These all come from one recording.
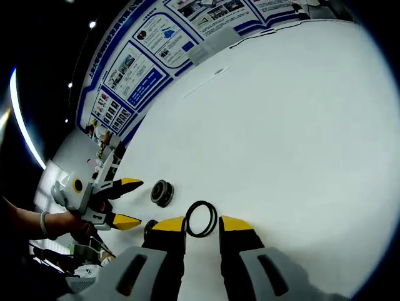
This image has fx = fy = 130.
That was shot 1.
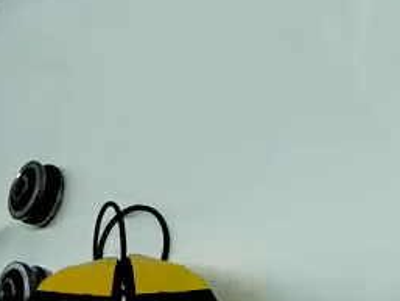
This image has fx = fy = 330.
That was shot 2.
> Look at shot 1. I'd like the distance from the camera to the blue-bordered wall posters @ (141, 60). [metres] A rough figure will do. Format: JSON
{"result_m": 1.70}
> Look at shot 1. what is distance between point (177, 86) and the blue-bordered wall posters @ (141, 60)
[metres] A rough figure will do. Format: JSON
{"result_m": 1.79}
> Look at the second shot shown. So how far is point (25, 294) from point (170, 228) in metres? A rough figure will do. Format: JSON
{"result_m": 0.09}
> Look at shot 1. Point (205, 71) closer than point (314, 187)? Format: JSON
{"result": false}
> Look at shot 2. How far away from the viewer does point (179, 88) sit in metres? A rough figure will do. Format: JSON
{"result_m": 0.17}
